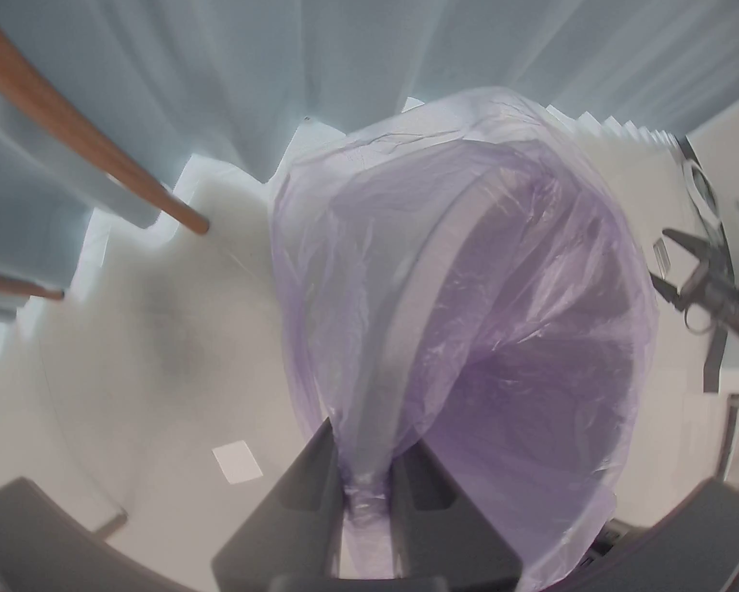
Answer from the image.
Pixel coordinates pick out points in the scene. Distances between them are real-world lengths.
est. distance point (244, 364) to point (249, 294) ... 4.0 inches
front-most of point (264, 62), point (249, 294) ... point (264, 62)
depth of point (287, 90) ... 9.8 inches
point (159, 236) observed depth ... 12.8 inches
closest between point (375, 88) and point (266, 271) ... point (375, 88)
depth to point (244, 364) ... 12.8 inches
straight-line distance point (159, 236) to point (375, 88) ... 15.6 inches
